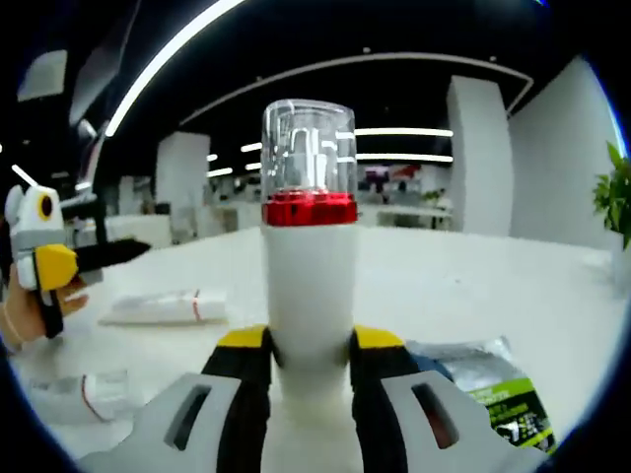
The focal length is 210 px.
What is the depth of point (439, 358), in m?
0.132
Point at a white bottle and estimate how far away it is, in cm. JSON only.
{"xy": [308, 158], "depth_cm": 7.0}
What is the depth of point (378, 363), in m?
0.069
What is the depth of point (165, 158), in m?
3.379
